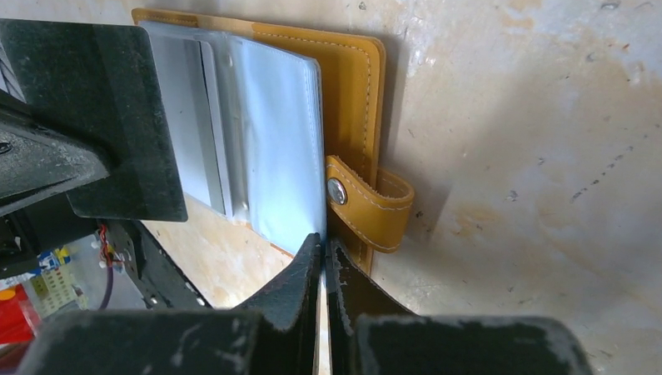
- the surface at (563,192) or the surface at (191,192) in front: surface at (563,192)
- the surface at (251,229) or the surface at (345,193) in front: surface at (345,193)
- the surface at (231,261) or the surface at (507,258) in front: surface at (507,258)
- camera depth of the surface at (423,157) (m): 0.112
